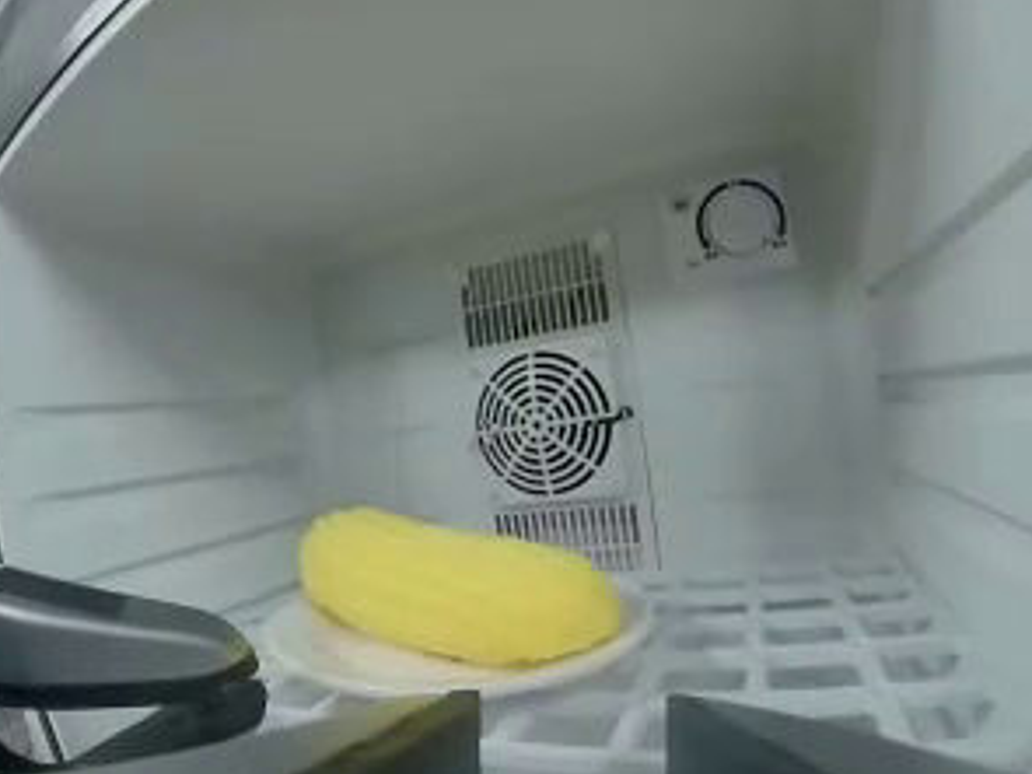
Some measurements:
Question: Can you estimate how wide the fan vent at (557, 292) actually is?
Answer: 2.0 inches

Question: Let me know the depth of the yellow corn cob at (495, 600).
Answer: 6.1 inches

